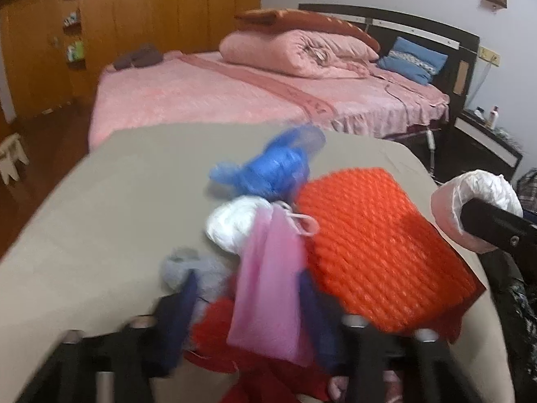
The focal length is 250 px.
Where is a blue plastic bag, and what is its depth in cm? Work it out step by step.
Position in the image: (268, 168)
Endpoints: (263, 149), (290, 202)
Apparent size = √((290 - 263)² + (202 - 149)²) = 59 px
Physical size ≈ 4.9 cm
Distance = focal length × physical size / apparent size = 250 × 4.9 / 59 = 20.8 cm
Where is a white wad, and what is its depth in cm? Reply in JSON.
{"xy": [232, 225], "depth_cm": 19.3}
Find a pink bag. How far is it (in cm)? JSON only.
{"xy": [268, 290], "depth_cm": 10.1}
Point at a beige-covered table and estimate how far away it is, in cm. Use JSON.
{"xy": [85, 217], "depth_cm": 23.5}
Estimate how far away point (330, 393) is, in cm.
11.1
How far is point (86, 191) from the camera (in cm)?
27.0
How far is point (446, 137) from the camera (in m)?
1.096
